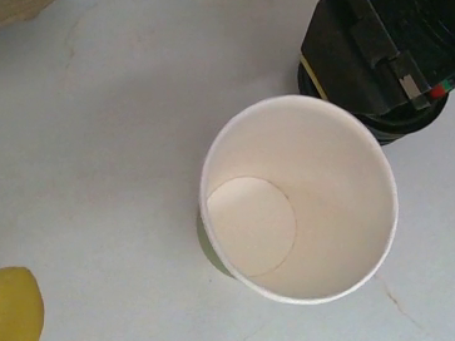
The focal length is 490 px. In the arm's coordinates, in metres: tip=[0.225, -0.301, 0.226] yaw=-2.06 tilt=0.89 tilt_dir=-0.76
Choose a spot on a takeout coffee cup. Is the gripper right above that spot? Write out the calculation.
Takeout coffee cup: pixel (298, 216)
Going straight down, the gripper lands at: (171, 308)
Error right in the picture ≈ 0.073 m
Error up in the picture ≈ 0.054 m
Picture right, in the arm's axes = (cos(yaw), sin(yaw)) = (cos(-2.06), sin(-2.06)) = (-0.470, -0.883)
Picture up, in the arm's axes = (-sin(yaw), cos(yaw)) = (0.883, -0.470)
Move = error right × picture right + error up × picture up = 0.073 × (-0.470, -0.883) + 0.054 × (0.883, -0.470) = (0.013, -0.090) m
New position = tip + move = (0.225, -0.301) + (0.013, -0.090) = (0.238, -0.391) m
Length of the move = √(0.013² + (-0.090)²) = 0.091 m
Lined up (within 0.02 m)? 0.091 ≥ 0.02, so no
